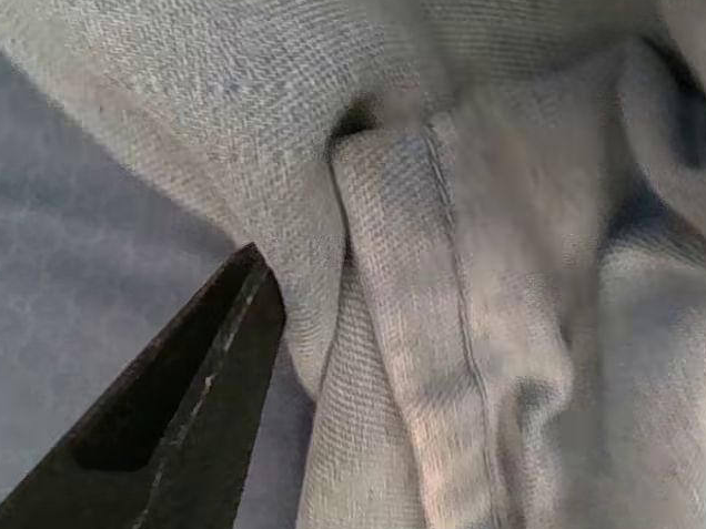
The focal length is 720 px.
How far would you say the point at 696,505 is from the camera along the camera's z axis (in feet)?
0.39

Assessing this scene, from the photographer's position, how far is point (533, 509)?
129 mm

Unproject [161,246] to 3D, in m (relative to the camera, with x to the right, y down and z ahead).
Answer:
(-0.036, -0.003, 0.147)

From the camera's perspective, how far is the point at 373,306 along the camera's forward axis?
4.88 inches

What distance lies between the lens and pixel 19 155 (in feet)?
0.47

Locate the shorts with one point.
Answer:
[491,46]

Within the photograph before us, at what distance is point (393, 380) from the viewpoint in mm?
126

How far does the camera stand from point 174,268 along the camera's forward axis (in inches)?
5.82

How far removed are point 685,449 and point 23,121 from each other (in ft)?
0.43

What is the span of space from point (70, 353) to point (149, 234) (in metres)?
0.03

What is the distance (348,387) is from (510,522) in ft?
0.13

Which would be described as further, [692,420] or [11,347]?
[11,347]

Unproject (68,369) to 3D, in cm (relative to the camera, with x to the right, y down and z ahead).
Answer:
(-5.4, 2.1, 15.1)

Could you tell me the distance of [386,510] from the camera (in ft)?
0.44

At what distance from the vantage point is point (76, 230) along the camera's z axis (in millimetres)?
147
